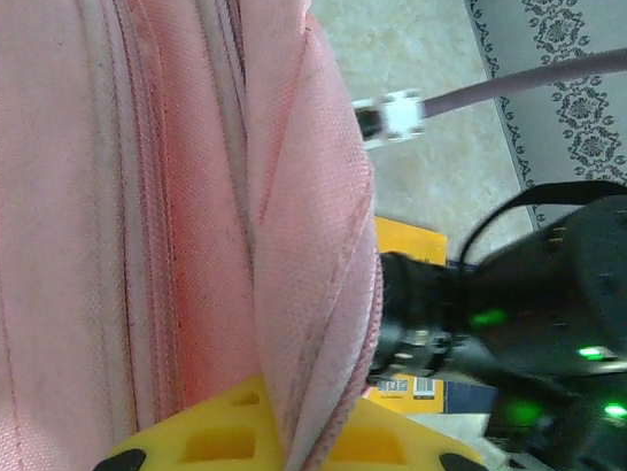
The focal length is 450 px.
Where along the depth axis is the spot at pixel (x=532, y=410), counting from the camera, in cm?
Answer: 20.9
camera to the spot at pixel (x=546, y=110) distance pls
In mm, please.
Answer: 729
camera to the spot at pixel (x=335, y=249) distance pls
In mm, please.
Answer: 66
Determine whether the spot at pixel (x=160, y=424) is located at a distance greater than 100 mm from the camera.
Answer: no
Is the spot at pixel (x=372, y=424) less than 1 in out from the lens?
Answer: no
